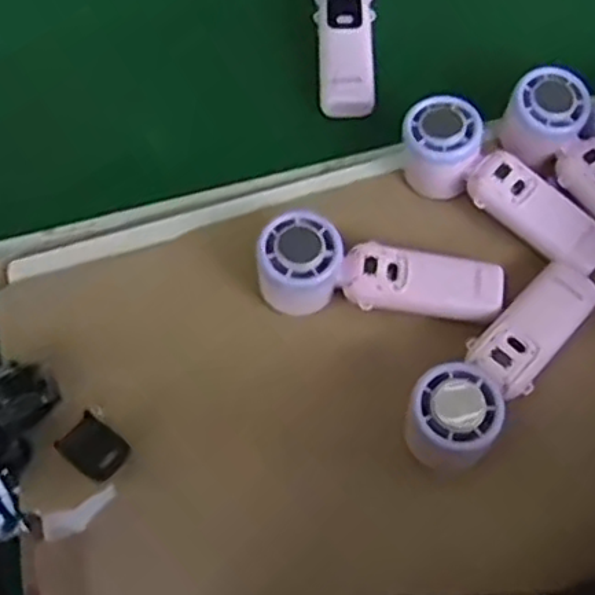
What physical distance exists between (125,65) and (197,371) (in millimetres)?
528

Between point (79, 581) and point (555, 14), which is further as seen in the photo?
point (555, 14)

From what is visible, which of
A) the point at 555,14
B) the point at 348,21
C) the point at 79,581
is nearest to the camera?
the point at 79,581

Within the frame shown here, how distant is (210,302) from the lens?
21.66 inches

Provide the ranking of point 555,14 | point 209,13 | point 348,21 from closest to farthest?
point 348,21
point 209,13
point 555,14

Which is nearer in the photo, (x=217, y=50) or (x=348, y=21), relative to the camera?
(x=348, y=21)

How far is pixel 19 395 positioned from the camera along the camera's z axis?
0.521 metres

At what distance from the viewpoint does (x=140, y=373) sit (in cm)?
53.8

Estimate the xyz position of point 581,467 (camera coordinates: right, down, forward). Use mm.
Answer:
(190, 114, 510)

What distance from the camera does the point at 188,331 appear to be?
54.4 centimetres

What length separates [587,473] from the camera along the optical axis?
508 millimetres

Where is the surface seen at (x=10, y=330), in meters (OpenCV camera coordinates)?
(-0.189, 0.021, 0.543)

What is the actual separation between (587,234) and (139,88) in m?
0.598

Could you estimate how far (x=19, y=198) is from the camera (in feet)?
3.307

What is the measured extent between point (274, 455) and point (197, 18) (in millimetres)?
547

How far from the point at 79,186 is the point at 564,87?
2.124 feet

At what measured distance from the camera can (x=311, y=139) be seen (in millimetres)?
886

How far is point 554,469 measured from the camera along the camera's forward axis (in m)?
0.514

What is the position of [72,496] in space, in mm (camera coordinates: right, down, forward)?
(-139, 124, 510)

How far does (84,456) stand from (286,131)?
486 mm

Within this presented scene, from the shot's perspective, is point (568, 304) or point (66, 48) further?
point (66, 48)

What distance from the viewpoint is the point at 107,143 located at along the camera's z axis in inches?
38.36

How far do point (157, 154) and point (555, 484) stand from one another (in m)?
0.641
